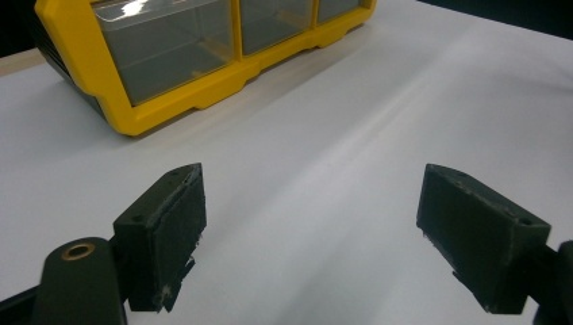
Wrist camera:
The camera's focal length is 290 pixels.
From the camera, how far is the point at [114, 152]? 0.248m
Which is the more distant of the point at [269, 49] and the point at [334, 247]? The point at [269, 49]
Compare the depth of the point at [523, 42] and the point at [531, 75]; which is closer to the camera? The point at [531, 75]
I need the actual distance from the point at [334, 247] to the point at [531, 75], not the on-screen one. 0.377m
